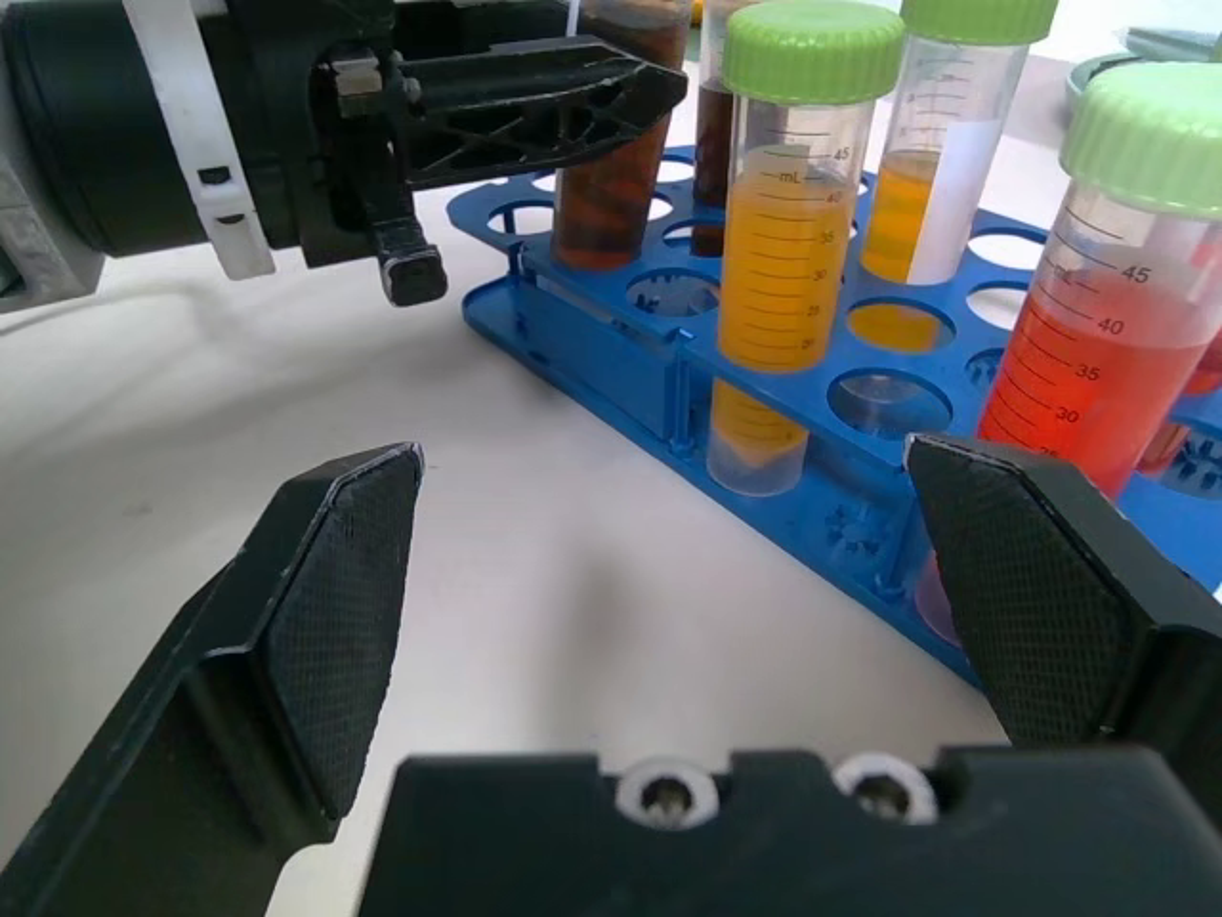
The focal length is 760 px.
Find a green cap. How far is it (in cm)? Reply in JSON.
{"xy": [795, 52], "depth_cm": 13.6}
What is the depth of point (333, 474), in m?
0.082
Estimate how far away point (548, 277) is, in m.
0.228
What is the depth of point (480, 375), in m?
0.258
